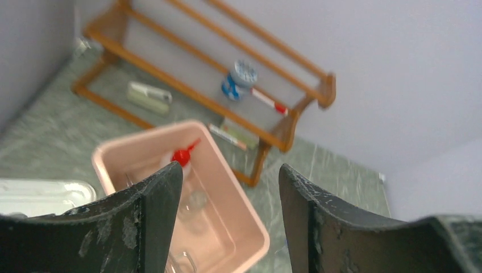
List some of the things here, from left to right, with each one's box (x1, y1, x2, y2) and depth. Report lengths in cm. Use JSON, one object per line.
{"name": "white plastic tray", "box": [0, 179, 97, 217], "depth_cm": 41.9}
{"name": "wooden rack", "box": [72, 0, 336, 187], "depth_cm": 52.8}
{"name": "pink plastic bin", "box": [93, 121, 269, 273], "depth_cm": 52.5}
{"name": "red plastic object", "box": [171, 139, 201, 167], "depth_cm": 44.9}
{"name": "clear plastic object", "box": [178, 190, 207, 221], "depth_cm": 48.0}
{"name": "blue and white container", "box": [222, 60, 257, 101], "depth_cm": 53.5}
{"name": "red and white marker", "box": [251, 88, 288, 116], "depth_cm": 62.7}

